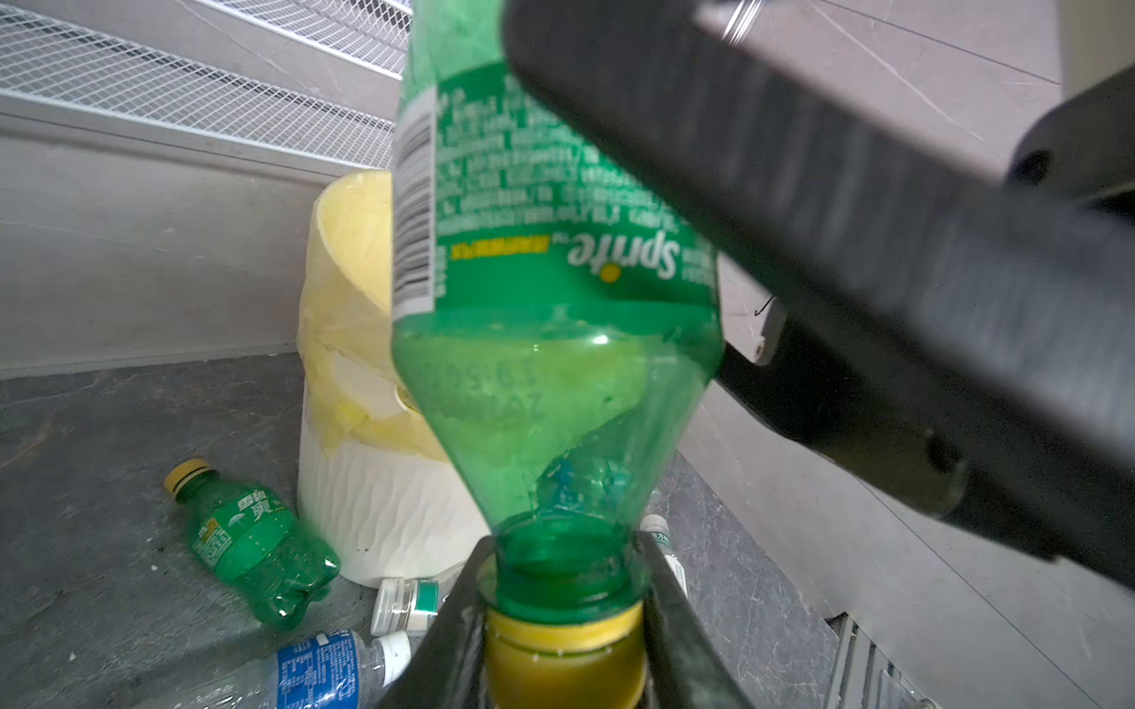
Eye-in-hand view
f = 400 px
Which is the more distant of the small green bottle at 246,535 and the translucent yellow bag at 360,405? The small green bottle
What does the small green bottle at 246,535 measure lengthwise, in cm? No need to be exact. 16 centimeters
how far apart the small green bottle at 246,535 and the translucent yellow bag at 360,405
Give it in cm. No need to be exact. 18 centimeters
